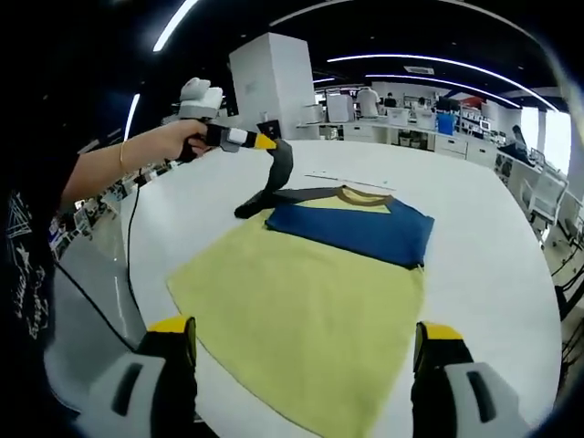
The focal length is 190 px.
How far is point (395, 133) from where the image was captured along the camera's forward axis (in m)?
3.195

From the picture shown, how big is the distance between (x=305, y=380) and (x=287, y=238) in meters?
0.230

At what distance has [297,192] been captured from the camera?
0.486 m

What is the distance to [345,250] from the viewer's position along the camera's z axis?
28.9 centimetres

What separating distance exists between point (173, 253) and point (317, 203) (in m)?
0.337

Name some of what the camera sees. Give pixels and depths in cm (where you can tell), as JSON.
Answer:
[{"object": "garment", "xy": [310, 310], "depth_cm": 21.4}, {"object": "smooth white tabletop", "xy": [493, 265]}]

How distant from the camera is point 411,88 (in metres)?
3.833

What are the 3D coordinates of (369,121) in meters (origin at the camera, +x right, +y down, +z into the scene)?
(0.835, -1.371, 1.986)

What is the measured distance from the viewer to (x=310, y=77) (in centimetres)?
214.1

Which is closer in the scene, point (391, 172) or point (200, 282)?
point (200, 282)

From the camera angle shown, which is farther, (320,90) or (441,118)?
(320,90)

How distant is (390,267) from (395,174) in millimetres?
401

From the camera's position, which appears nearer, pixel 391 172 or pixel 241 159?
pixel 391 172

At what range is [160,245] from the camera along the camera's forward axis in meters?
0.378

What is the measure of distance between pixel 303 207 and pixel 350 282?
213 millimetres

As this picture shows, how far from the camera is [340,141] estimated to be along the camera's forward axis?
3.366 feet

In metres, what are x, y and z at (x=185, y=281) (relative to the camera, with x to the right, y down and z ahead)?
(-0.196, 0.083, 0.275)

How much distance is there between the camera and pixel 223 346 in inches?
7.17
